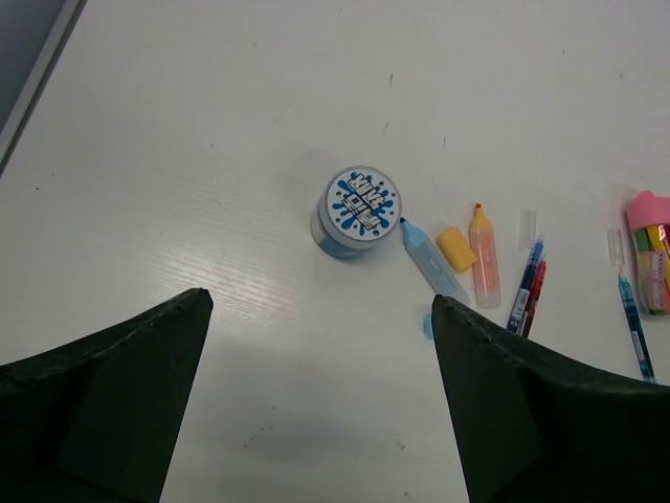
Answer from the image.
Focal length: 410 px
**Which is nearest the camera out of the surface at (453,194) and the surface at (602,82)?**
the surface at (453,194)

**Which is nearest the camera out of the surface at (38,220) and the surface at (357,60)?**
the surface at (38,220)

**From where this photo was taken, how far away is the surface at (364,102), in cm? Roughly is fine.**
41 cm

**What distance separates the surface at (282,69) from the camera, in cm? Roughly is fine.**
40 cm

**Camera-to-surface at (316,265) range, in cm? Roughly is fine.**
38 cm

